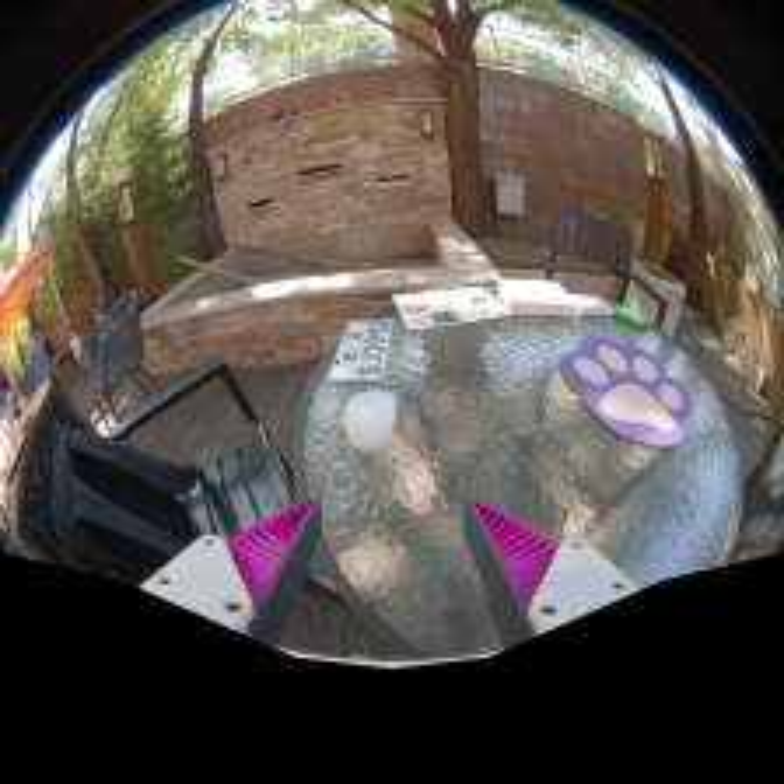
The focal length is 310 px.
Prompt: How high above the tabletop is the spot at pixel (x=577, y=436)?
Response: Its height is 0.0 centimetres.

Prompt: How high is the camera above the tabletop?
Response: It's 27.3 centimetres up.

